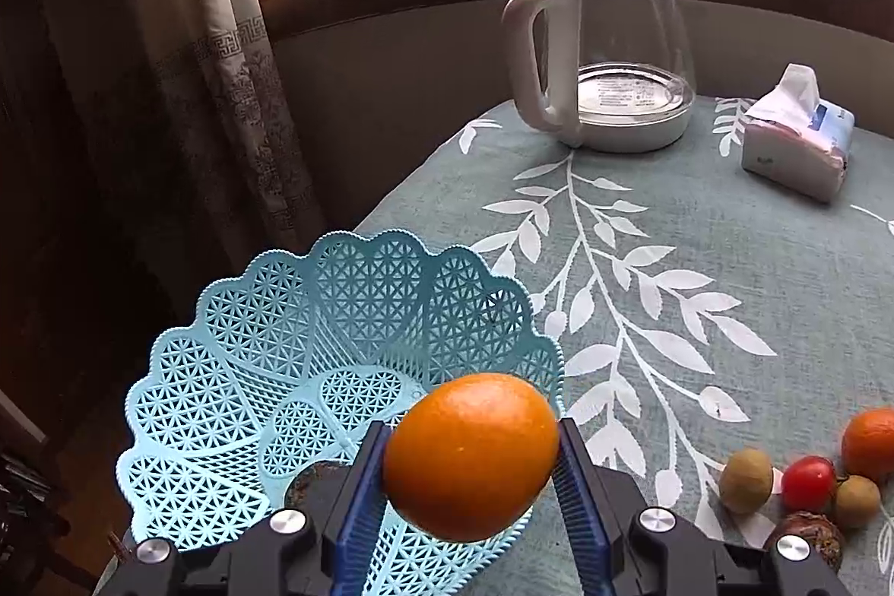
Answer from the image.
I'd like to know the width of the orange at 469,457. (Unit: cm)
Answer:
3.4 cm
